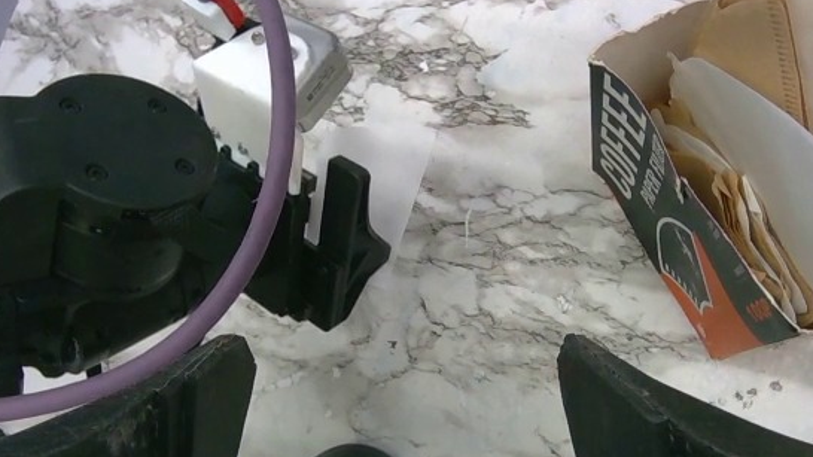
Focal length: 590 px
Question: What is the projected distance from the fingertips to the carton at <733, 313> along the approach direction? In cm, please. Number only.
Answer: 6.3

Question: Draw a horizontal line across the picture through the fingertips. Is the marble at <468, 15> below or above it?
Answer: above

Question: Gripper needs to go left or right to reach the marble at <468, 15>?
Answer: right

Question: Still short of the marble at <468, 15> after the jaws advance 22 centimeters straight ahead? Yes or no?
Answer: yes

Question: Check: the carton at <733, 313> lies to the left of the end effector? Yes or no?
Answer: no

